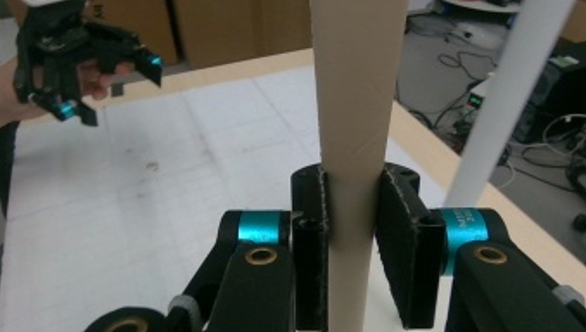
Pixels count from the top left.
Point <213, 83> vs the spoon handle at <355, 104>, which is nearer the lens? the spoon handle at <355, 104>
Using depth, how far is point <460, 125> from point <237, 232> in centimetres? 187 centimetres
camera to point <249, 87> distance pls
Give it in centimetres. 68 centimetres
